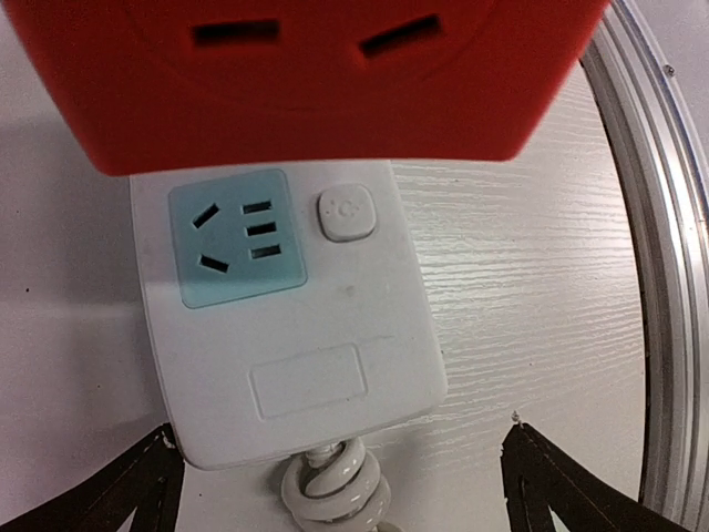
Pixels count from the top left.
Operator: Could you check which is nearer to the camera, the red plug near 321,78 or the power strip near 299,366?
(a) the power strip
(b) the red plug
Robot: b
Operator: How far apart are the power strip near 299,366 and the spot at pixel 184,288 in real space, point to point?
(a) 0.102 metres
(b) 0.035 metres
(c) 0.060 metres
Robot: b
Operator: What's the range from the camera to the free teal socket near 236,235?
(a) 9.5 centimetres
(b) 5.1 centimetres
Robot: a
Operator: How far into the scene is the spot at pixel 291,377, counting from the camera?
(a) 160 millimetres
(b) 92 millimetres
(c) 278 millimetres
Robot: b
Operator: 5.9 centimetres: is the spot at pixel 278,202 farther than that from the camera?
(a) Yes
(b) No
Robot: a
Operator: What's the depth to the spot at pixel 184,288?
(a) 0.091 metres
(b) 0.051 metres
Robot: a
